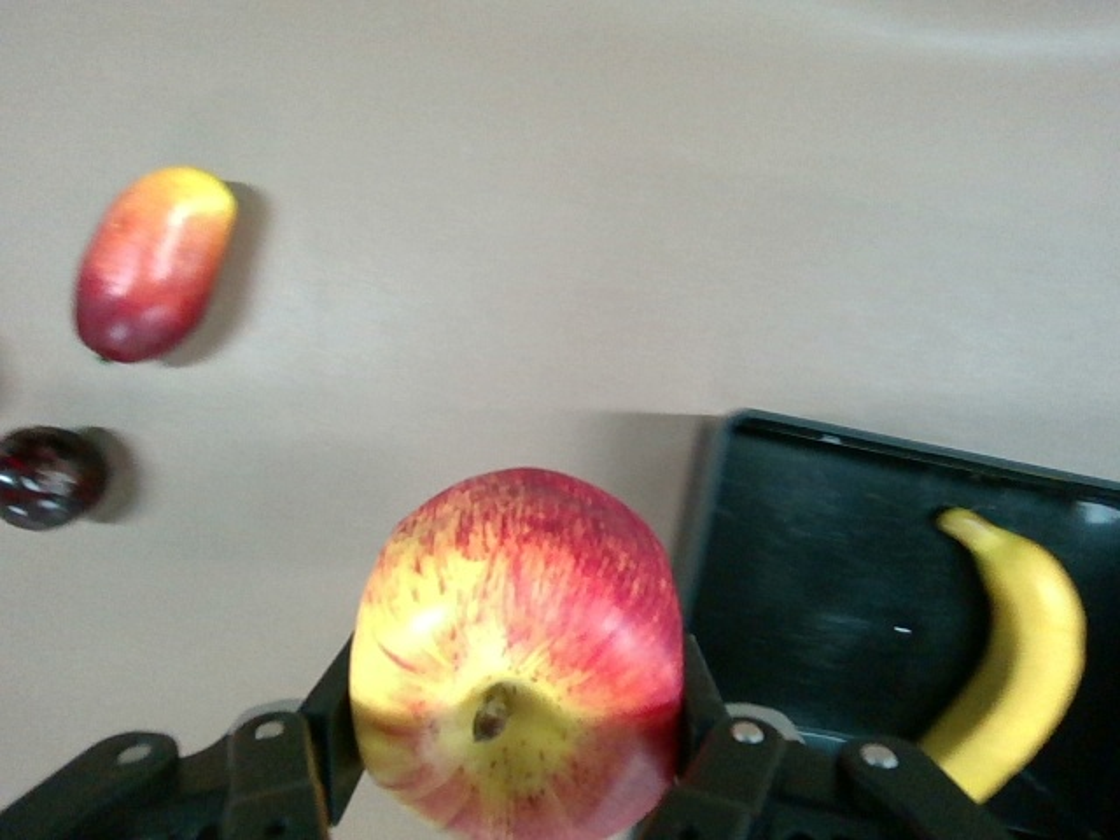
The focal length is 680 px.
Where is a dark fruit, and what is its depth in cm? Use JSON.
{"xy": [53, 471], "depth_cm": 38.1}
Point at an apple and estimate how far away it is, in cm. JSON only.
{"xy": [518, 648], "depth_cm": 11.9}
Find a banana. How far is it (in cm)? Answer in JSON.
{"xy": [1017, 695], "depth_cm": 37.9}
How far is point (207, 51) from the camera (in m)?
0.40
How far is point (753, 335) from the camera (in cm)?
40.6
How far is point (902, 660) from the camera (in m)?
0.42
